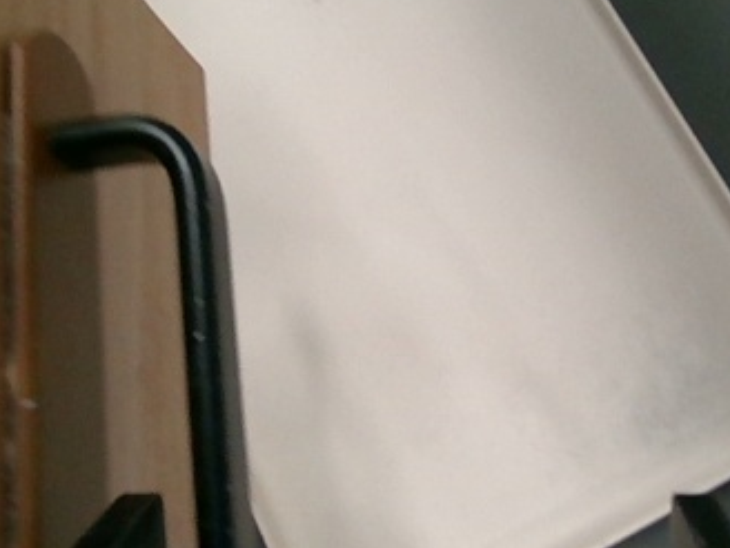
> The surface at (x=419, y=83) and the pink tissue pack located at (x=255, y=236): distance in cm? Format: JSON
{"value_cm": null}
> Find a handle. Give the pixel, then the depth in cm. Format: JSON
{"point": [203, 350], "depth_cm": 17.0}
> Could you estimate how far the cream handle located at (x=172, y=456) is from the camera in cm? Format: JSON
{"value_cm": null}
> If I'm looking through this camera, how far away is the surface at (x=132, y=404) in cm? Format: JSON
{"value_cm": 19.2}
